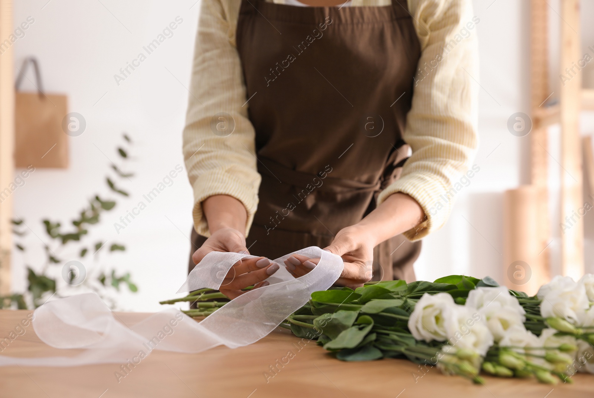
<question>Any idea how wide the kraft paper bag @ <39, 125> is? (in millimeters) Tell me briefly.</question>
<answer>The kraft paper bag @ <39, 125> measures 161 millimeters across.</answer>
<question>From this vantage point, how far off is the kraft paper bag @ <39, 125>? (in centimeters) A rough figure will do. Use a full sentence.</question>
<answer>The camera sees the kraft paper bag @ <39, 125> at a depth of 242 centimeters.</answer>
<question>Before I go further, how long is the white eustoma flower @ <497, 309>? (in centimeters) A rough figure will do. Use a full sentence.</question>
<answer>The estimated length of the white eustoma flower @ <497, 309> is 7 centimeters.</answer>
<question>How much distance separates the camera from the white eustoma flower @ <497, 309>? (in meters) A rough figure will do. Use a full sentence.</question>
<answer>The camera sees the white eustoma flower @ <497, 309> at a depth of 0.74 meters.</answer>
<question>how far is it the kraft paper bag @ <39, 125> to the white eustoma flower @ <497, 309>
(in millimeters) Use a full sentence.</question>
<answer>The 3D distance between the kraft paper bag @ <39, 125> and the white eustoma flower @ <497, 309> comes to 2032 millimeters.</answer>
